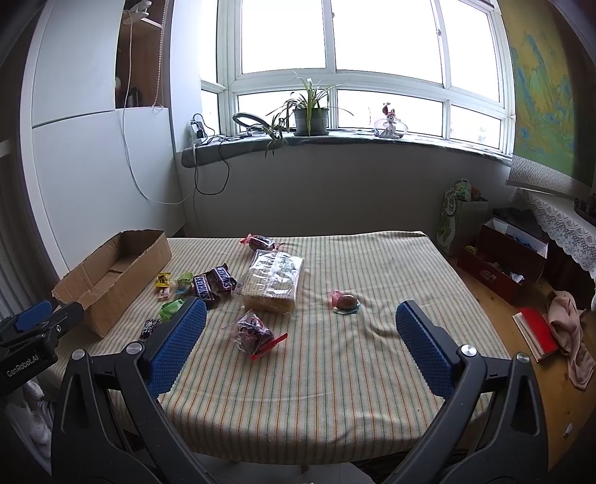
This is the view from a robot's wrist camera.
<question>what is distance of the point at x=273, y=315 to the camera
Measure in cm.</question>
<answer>30.9</answer>
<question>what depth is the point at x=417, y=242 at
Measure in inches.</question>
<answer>18.1</answer>
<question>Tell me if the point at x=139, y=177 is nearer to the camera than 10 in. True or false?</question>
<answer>False</answer>
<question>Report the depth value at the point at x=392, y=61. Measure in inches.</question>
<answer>47.0</answer>
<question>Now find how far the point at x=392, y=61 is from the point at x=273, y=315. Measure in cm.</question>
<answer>176.2</answer>
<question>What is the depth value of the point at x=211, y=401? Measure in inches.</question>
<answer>7.3</answer>
